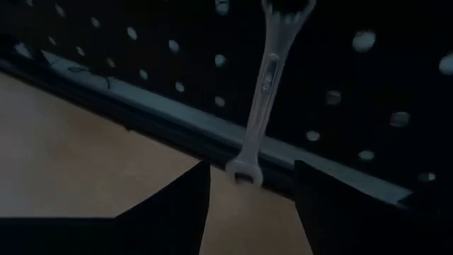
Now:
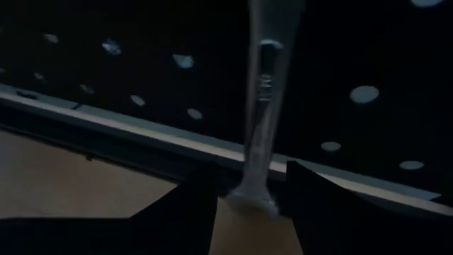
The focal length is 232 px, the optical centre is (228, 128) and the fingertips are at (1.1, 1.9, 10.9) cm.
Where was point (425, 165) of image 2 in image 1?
[375, 156]
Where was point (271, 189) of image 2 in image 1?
[259, 163]
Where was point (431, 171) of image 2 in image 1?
[379, 162]
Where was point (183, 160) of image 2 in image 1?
[201, 138]
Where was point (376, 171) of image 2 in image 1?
[342, 159]
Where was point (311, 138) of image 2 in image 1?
[296, 128]
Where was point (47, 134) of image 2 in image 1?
[98, 105]
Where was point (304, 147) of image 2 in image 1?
[290, 134]
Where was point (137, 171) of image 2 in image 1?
[163, 142]
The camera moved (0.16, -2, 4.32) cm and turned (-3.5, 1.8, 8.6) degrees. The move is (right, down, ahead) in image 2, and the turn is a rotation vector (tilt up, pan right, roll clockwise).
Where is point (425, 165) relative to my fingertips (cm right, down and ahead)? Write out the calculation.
In image 1: (375, 156)
Lens distortion: small
Corrected for the turn = (375, 156) rotated by (3.5, -1.8, -8.6) degrees = (366, 120)
Disparity in x = 366 - 425 = -59 px
Pixels from centre = 366 - 228 = 138 px
Depth = (focal length * move right - pixels from centre * move ahead) / disparity = (232 * 0.16 - 138 * 4.32) / (-59) = (37.12 - 596.16) / (-59) = -559.04 / (-59) = 9.5 cm
Right of the camera = (x - centre x) * depth / focal length = (425 - 228) * 9.5 / 232 = 8.1 cm
Down from the camera = (y - centre y) * depth / focal length = (165 - 128) * 9.5 / 232 = 1.5 cm
Offset = (right, down, depth) - fingertips = (8.1, 1.5, 9.5) - (1.1, 1.9, 10.9) = (7.0, -0.4, -1.4) cm
Between the fingers? no
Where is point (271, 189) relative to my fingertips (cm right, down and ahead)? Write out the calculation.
In image 1: (259, 163)
Lens distortion: small
Corrected for the turn = (259, 163) rotated by (3.5, -1.8, -8.6) degrees = (255, 144)
Disparity in y = 144 - 189 = -45 px
Pixels from centre = 144 - 128 = 16 px
Depth = (focal length * move down - pixels from centre * move ahead) / disparity = (232 * (-2) - 16 * 4.32) / (-45) = (-464 - 69.12) / (-45) = -533.12 / (-45) = 11.8 cm
Right of the camera = (x - centre x) * depth / focal length = (271 - 228) * 11.8 / 232 = 2.2 cm
Down from the camera = (y - centre y) * depth / focal length = (189 - 128) * 11.8 / 232 = 3.1 cm
Offset = (right, down, depth) - fingertips = (2.2, 3.1, 11.8) - (1.1, 1.9, 10.9) = (1.1, 1.2, 0.9) cm
Between the fingers? maybe
